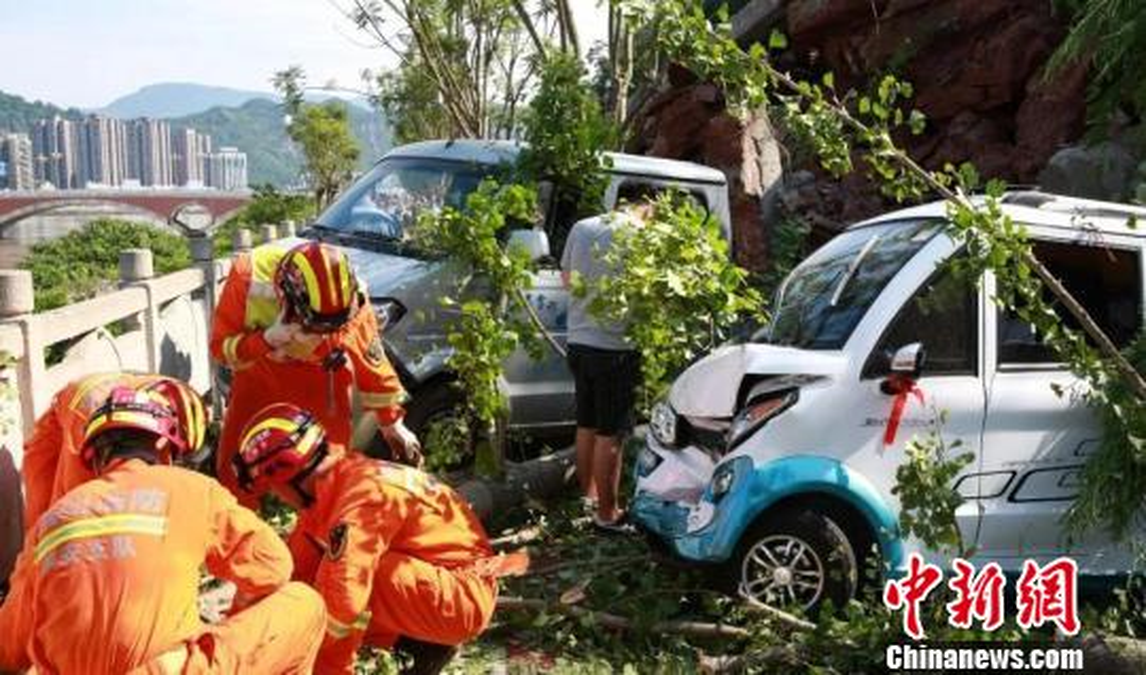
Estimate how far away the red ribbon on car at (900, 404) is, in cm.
416.4
